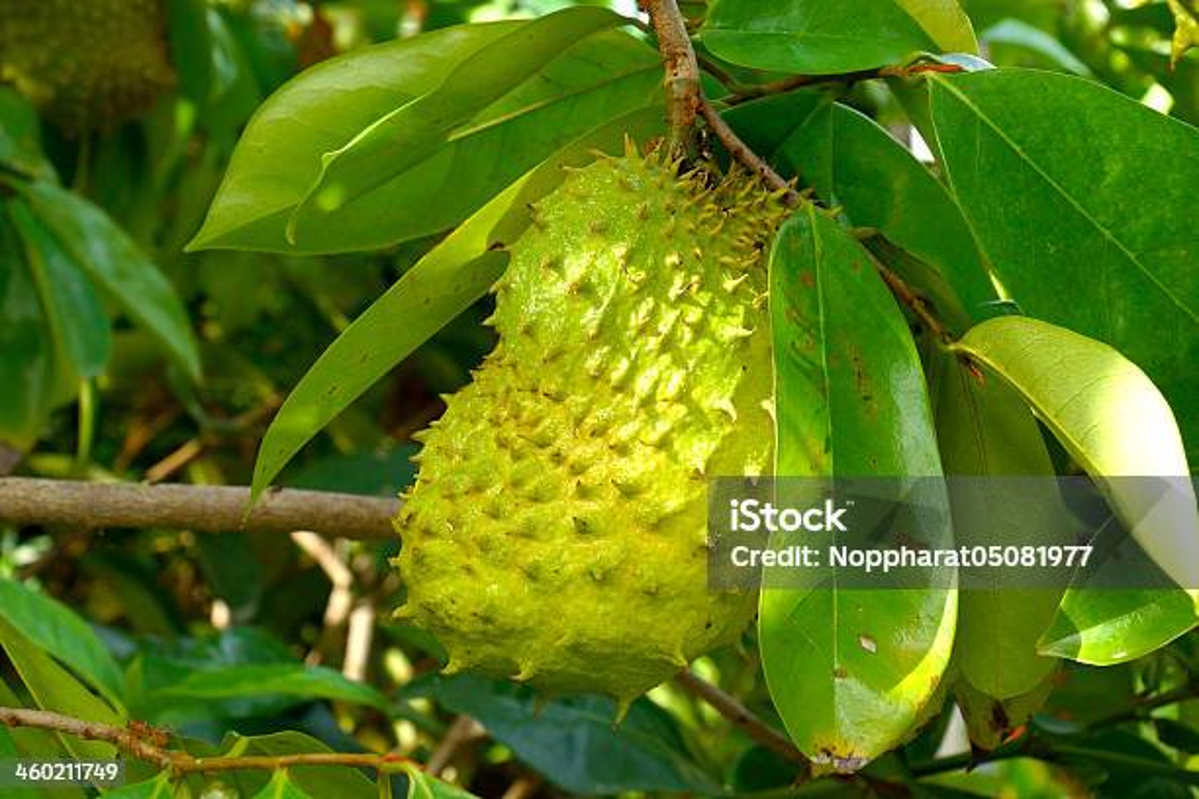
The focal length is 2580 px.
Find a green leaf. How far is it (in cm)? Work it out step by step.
Location: (849, 433)
Endpoints: (833, 222), (861, 762)
Apparent span = sqrt((861 - 833)^2 + (762 - 222)^2) = 541 px
Physical span ≈ 15.5 cm
Depth = focal length * physical span / apparent span = 2580 * 15.5 / 541 = 73.9 cm
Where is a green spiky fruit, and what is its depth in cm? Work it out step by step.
Location: (600, 437)
Endpoints: (522, 676), (686, 175)
Apparent span = sqrt((686 - 522)^2 + (676 - 175)^2) = 527 px
Physical span ≈ 16.1 cm
Depth = focal length * physical span / apparent span = 2580 * 16.1 / 527 = 78.8 cm
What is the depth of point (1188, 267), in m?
0.764
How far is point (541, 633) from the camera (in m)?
0.769
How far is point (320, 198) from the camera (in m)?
0.847
